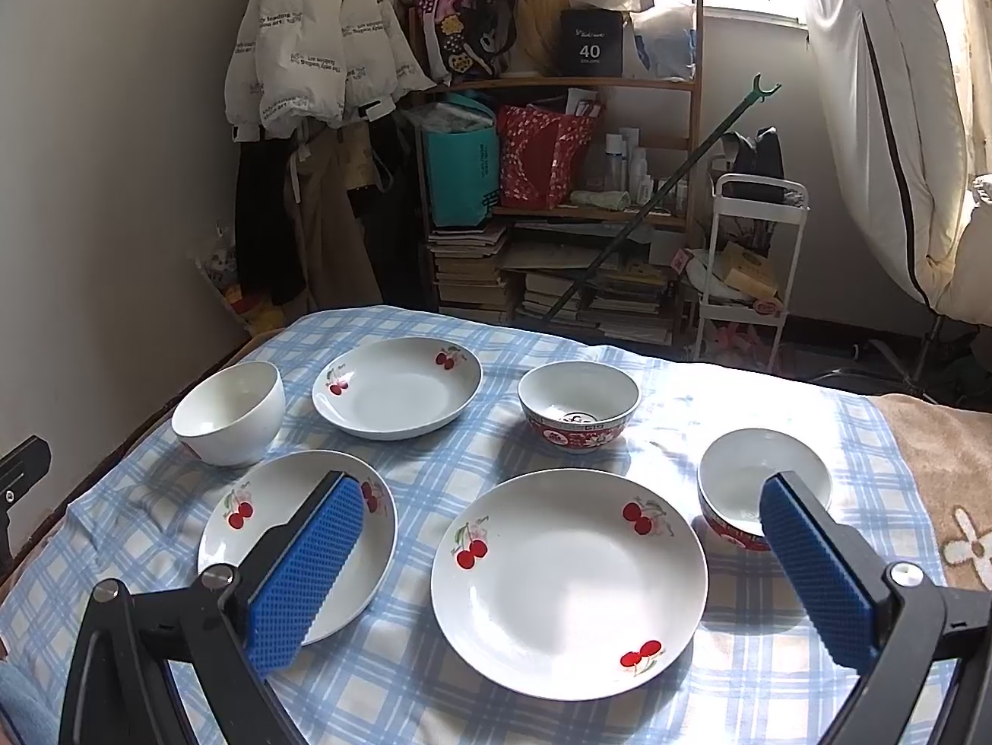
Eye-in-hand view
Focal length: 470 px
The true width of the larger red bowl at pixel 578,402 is 4.3 inches.
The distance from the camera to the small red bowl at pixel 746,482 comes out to 14.3 inches.
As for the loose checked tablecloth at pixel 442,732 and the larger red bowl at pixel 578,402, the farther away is the larger red bowl.
